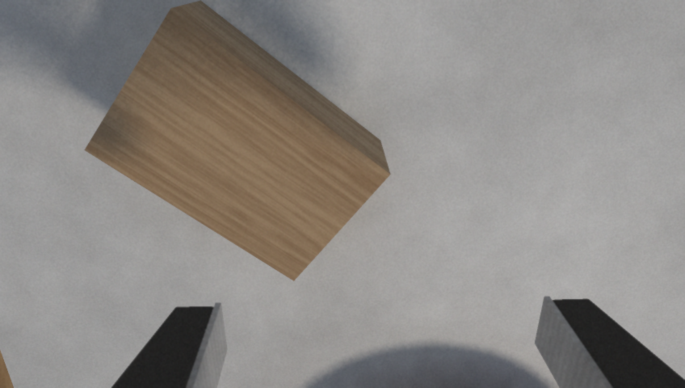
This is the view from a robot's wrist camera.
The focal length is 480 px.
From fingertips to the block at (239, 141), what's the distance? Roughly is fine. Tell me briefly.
About 69 mm from the block at (239, 141).
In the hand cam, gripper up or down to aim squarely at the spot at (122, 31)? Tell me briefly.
Camera frame says up.
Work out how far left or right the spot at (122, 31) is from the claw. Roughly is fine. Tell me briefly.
About 77 mm left, I think.
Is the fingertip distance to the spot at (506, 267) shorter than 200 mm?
Yep
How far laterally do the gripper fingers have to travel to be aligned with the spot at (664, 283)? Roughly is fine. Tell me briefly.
130 mm right or so.
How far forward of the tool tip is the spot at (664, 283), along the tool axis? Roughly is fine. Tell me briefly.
Around 87 mm to go.
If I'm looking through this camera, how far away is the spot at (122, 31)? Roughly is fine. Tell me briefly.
Somewhere near 154 mm.
